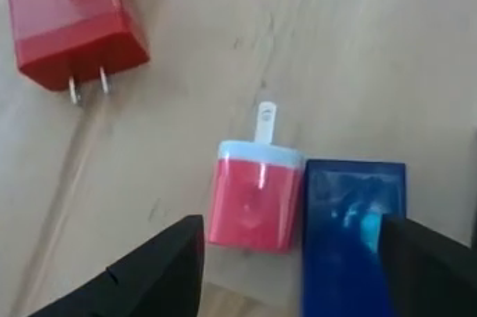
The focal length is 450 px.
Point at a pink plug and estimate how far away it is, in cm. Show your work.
Position in the image: (257, 195)
Opposite edges: (215, 171), (301, 180)
Span in pixels = sqrt((301 - 215)^2 + (180 - 171)^2) = 86 px
Real span: about 2.8 cm
Distance = focal length * real span / span in pixels = 450 * 2.8 / 86 = 14.7 cm
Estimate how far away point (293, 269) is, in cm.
16.2
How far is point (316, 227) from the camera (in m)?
0.14
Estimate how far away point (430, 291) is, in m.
0.08
